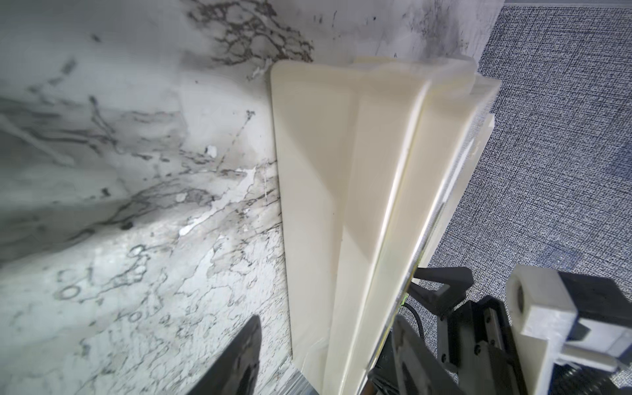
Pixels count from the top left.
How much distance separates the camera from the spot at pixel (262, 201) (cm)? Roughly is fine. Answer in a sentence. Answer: The camera is separated from the spot at pixel (262, 201) by 14 cm.
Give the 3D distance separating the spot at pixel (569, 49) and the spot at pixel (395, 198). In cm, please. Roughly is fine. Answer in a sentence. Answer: The distance from the spot at pixel (569, 49) to the spot at pixel (395, 198) is 70 cm.
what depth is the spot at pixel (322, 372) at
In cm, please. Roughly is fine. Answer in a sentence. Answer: From the viewpoint of this photo, the spot at pixel (322, 372) is 22 cm away.
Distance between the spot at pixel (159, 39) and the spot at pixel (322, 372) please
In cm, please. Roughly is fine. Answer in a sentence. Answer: Going straight from the spot at pixel (159, 39) to the spot at pixel (322, 372) covers 26 cm.
